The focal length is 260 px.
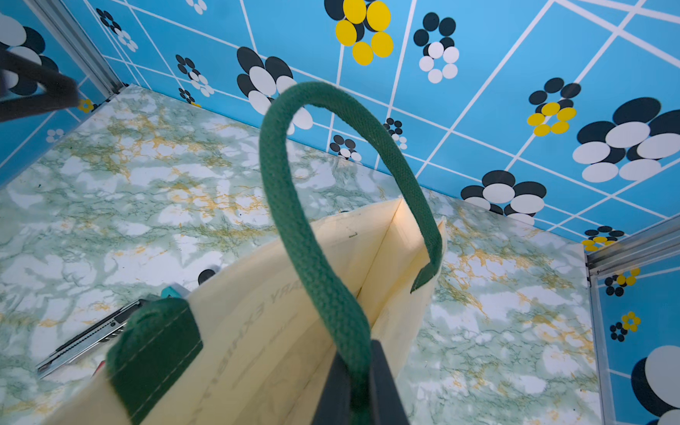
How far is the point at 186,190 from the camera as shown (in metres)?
0.524

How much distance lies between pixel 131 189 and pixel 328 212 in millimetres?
387

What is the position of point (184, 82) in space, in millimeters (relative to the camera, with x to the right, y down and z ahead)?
(-339, -266, 574)

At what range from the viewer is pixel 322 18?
1.199 feet

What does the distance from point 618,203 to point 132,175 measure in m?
0.898

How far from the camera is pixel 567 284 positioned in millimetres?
484

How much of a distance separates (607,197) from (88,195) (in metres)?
0.933

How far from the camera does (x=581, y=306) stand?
0.466 m

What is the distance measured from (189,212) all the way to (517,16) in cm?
57.6

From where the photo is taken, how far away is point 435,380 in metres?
0.400

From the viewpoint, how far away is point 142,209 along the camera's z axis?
19.69 inches

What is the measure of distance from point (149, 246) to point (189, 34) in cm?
35.9

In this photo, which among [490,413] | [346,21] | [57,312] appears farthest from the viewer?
[57,312]

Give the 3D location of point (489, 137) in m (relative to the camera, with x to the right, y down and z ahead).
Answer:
(0.247, -0.115, 0.414)

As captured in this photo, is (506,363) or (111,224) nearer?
(506,363)

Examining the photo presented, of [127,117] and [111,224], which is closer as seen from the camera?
[111,224]

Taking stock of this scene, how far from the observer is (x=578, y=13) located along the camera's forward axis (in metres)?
0.265

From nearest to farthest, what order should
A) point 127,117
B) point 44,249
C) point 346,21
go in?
point 346,21 → point 44,249 → point 127,117

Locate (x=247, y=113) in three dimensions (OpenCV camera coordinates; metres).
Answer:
(-0.204, -0.206, 0.580)

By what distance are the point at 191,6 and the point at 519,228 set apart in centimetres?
72.2

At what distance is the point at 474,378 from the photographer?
1.326ft

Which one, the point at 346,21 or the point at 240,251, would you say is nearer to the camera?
the point at 346,21

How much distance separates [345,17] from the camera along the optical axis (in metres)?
0.353
